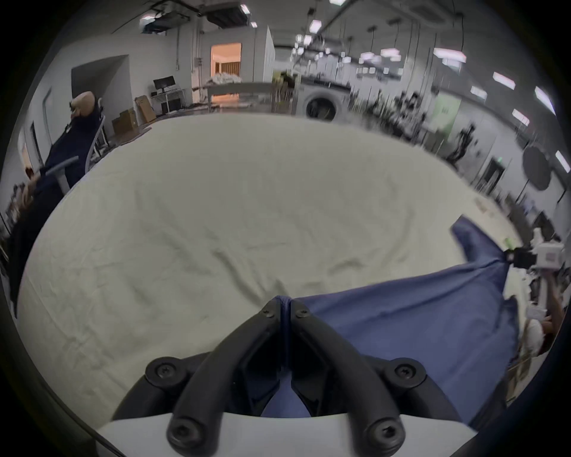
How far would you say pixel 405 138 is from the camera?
11.577 ft

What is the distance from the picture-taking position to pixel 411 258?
0.723 ft

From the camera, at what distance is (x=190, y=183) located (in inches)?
10.59

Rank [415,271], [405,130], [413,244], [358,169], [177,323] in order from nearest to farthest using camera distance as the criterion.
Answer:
[177,323], [415,271], [413,244], [358,169], [405,130]

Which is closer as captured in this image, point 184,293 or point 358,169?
point 184,293

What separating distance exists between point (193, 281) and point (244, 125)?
1.916 feet

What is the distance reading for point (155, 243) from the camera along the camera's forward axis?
181mm

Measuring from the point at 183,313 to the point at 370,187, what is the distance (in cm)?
39.3

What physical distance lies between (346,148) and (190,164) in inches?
17.38

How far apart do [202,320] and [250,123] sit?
64.3 cm

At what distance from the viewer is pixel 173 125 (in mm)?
549

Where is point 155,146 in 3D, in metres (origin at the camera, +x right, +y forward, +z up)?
(-0.413, 0.387, 0.261)

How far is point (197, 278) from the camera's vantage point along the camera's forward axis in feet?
0.538

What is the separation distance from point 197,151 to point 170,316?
37.6 cm

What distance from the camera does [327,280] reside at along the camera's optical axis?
0.185 metres

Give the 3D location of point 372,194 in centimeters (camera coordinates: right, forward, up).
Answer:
(18.0, 31.7, 7.2)

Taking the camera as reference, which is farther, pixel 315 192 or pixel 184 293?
pixel 315 192

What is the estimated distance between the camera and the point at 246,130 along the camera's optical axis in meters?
0.488

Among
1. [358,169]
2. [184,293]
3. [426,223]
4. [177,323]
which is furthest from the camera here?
[358,169]

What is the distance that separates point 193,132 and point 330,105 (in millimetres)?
1782

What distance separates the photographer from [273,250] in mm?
202

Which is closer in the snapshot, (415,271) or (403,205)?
(415,271)

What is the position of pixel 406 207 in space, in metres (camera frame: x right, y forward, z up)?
(0.268, 0.310, 0.047)
